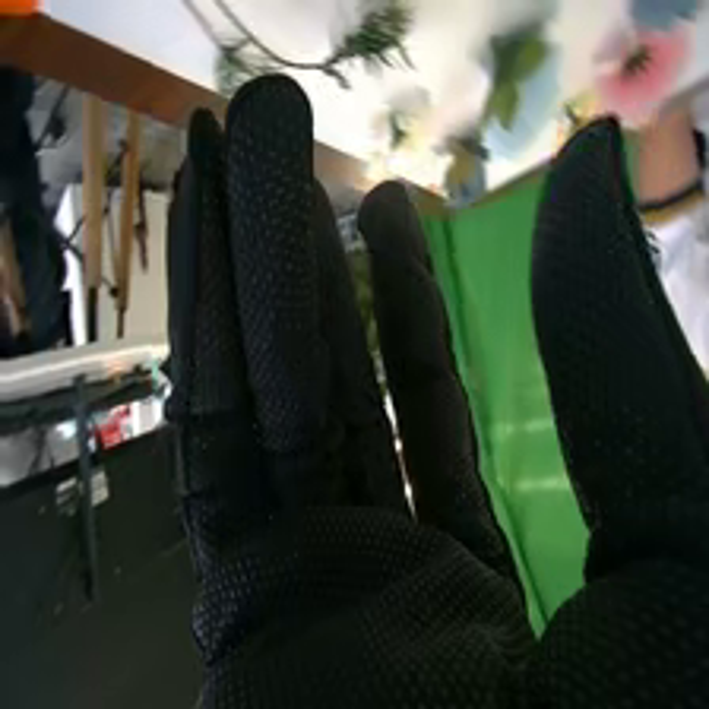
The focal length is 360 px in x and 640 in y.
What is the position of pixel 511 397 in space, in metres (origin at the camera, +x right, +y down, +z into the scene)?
(0.532, 0.089, 1.238)

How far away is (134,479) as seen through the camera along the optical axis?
74.3cm

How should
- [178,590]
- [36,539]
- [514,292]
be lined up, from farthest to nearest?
[514,292] > [178,590] > [36,539]

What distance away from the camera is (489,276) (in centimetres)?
126.0

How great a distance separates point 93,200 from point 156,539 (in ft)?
1.546

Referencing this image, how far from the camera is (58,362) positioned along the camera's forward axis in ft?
1.793

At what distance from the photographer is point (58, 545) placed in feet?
2.053

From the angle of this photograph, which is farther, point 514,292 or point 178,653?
point 514,292

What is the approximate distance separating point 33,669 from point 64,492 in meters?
0.161

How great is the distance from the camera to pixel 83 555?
0.654 metres

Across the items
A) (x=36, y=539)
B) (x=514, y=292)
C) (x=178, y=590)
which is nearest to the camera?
(x=36, y=539)

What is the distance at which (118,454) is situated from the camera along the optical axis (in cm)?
72.1

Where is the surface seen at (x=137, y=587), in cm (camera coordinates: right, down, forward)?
(-45.0, 27.1, 72.5)

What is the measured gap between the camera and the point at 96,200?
83.8 cm

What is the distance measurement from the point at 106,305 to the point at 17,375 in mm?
361

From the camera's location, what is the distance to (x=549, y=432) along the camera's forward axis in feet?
3.869

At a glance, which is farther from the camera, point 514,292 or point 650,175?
point 514,292

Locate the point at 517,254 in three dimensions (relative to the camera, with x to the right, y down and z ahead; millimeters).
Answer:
(537, -184, 1199)

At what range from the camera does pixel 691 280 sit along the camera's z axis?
0.685 meters

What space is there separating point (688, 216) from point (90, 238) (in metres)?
1.270

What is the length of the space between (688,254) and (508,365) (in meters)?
0.580

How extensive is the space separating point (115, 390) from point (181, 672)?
1.221 feet
